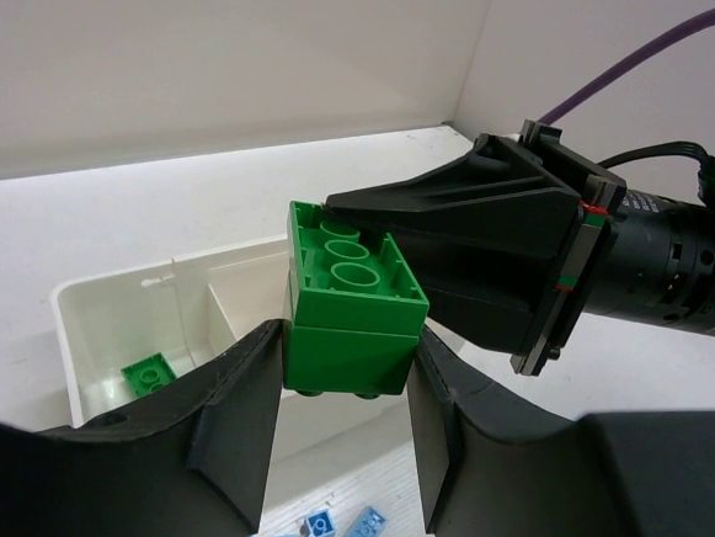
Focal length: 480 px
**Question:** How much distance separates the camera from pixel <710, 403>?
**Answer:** 18.0 inches

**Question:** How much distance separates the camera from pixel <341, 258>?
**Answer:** 5.1 inches

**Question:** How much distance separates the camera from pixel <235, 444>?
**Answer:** 3.6 inches

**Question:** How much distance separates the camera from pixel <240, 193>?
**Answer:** 23.3 inches

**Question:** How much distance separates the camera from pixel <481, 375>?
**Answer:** 3.9 inches

